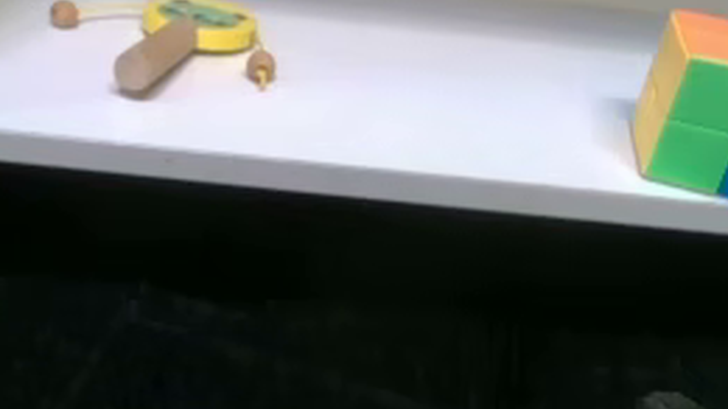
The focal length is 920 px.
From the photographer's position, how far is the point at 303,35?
1.389ft

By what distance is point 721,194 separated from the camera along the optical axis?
14.34 inches

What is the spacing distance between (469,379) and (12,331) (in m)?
0.181

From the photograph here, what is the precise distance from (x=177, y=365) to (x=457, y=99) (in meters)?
0.157

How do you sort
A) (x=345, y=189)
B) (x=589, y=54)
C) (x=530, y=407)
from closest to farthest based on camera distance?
1. (x=345, y=189)
2. (x=530, y=407)
3. (x=589, y=54)

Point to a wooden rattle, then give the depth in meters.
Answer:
[166,37], 0.358 meters

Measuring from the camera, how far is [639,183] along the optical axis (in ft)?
1.179

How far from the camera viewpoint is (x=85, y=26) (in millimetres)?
387

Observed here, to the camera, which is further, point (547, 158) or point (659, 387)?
point (659, 387)

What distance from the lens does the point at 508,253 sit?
469 millimetres

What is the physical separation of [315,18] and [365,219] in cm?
10.3

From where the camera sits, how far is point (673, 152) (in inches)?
14.14

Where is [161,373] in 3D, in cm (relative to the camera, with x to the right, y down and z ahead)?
(-7.7, 6.4, 34.7)

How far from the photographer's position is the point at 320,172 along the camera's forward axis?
0.324 metres

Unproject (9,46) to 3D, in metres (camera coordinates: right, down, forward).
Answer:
(-0.145, -0.064, 0.354)

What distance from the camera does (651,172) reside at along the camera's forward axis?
36.3cm

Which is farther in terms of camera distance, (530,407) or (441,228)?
(441,228)

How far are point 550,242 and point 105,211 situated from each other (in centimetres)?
22.1
